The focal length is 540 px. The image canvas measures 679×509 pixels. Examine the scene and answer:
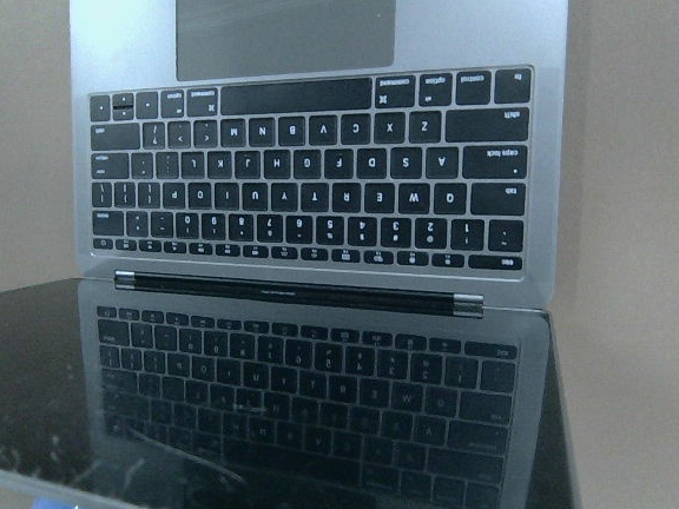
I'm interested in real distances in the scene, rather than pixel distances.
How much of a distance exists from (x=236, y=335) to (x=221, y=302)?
2.49 inches

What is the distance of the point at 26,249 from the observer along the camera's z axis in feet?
1.29

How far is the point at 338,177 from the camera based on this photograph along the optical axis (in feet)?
1.00

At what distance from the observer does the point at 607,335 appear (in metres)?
0.27

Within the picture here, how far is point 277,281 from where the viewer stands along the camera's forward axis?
12.77 inches

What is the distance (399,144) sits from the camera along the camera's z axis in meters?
0.29

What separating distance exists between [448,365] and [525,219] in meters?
0.10

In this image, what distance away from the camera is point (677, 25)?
252 millimetres

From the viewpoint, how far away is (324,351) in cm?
23.0

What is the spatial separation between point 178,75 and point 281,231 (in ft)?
0.38

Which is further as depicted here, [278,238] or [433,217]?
[278,238]

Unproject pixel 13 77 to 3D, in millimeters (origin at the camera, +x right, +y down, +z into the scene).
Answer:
(-231, -126, 384)

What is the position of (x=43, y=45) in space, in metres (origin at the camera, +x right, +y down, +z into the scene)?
(-0.204, -0.144, 0.373)

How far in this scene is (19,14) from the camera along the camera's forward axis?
37.7 centimetres

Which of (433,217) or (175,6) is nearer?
(433,217)

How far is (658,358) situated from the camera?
0.27 meters

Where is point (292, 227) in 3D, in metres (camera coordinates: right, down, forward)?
(-0.027, -0.015, 0.316)

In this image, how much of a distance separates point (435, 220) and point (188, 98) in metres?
0.17

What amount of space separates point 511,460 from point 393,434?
0.109 feet

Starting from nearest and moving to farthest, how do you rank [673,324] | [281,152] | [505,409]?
[505,409] < [673,324] < [281,152]

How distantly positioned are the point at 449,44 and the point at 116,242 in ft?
0.79

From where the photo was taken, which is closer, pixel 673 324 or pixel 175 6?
pixel 673 324

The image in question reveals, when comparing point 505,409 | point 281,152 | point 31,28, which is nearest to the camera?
point 505,409
